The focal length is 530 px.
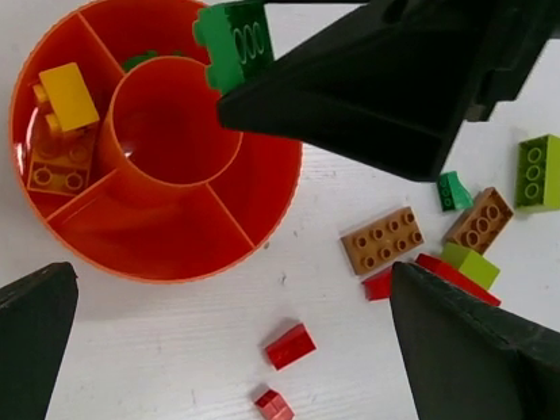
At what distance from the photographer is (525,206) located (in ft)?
1.539

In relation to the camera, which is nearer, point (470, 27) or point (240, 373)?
point (470, 27)

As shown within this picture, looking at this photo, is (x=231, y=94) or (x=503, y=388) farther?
(x=231, y=94)

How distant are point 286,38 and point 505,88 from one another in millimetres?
260

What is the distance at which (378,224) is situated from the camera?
0.409 metres

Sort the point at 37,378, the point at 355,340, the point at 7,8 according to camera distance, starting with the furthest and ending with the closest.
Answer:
the point at 355,340 > the point at 7,8 > the point at 37,378

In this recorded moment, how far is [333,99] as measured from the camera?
0.577ft

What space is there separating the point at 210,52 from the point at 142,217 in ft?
0.528

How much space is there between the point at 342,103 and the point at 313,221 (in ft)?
0.736

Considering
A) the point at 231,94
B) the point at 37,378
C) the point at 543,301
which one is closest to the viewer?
the point at 37,378

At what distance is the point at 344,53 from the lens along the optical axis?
159 mm

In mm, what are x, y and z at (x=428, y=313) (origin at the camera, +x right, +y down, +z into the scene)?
(33, 23, 121)

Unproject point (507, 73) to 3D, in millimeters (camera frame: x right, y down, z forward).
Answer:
(69, -41, 165)

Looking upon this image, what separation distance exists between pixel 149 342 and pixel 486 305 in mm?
270

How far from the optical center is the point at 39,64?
248 mm

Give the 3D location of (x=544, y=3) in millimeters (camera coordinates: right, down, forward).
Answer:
(68, -53, 139)

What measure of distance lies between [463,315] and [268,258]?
0.916ft

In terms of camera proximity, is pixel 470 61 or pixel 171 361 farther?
pixel 171 361

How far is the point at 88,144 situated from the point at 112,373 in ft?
0.475

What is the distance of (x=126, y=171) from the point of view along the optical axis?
0.239 m

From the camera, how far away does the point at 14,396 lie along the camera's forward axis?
110 mm

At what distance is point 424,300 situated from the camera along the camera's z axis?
0.124 meters

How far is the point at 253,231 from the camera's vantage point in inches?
11.67
